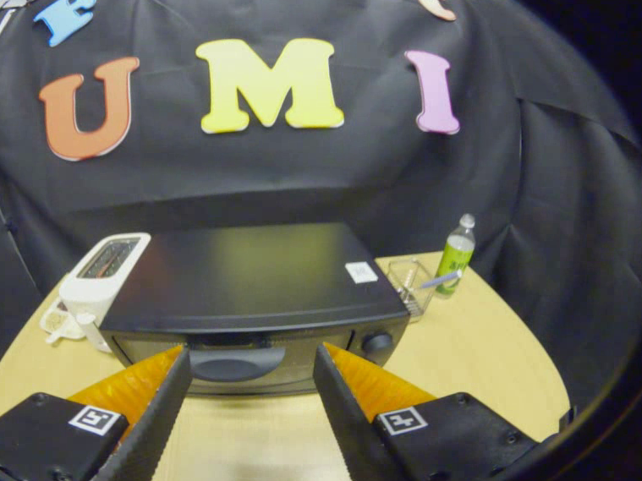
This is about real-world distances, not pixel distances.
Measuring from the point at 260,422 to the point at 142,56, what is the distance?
37.88 inches

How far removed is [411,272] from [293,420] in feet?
1.409

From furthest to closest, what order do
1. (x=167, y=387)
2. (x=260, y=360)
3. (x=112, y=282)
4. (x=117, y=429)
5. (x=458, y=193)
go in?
(x=458, y=193)
(x=112, y=282)
(x=260, y=360)
(x=167, y=387)
(x=117, y=429)

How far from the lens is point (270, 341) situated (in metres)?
0.243

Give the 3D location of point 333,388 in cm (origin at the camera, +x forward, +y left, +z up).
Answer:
(10.8, -1.0, -7.7)

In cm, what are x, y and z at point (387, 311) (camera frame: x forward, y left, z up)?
(27.2, -7.3, -8.3)

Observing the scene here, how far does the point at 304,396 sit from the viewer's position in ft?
1.108

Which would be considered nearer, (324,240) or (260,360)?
(260,360)

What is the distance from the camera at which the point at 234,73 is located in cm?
55.3

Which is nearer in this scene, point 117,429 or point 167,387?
point 117,429

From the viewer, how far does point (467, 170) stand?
839 mm

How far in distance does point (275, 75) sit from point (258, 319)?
26.54 inches

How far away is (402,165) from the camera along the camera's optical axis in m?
0.767

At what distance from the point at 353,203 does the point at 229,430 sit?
0.692 m

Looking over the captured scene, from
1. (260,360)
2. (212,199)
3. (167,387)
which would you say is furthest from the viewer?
(212,199)

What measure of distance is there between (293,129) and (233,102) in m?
0.176

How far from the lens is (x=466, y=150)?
0.807m

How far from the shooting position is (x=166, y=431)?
2.85 inches

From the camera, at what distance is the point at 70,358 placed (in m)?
0.287

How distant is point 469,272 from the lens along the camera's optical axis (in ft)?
2.214

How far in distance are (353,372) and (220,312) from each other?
0.177 m

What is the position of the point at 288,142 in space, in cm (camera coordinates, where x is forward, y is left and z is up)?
(66.5, 7.5, 29.3)

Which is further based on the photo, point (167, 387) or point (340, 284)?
point (340, 284)
